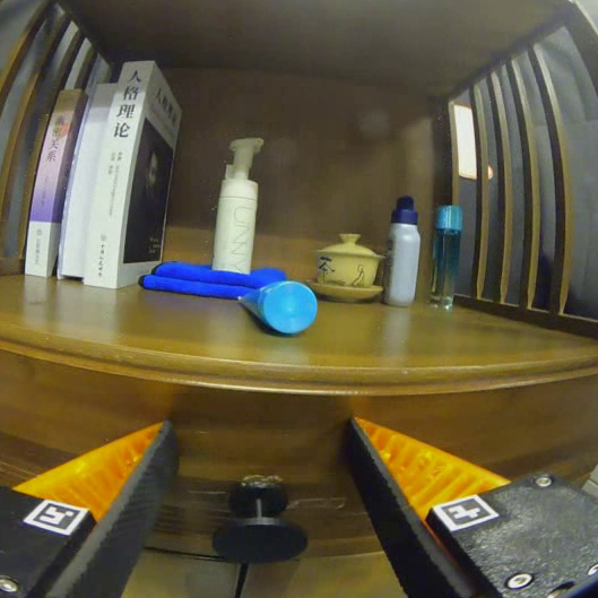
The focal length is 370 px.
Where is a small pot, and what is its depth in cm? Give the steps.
Pixel: (348, 261)
Endpoints: (317, 261), (380, 261)
Apparent span = 380 - 317 = 63 px
Actual span: about 6.9 cm
Depth = focal length * actual span / apparent span = 370 * 6.9 / 63 = 40.5 cm
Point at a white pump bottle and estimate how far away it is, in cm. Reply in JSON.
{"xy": [237, 188], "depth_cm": 38.6}
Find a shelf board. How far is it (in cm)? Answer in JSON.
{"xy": [423, 349], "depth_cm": 19.5}
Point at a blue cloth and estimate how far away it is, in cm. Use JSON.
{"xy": [178, 270], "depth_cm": 35.4}
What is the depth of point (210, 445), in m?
0.146
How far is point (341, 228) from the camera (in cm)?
49.6
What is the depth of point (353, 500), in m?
0.146
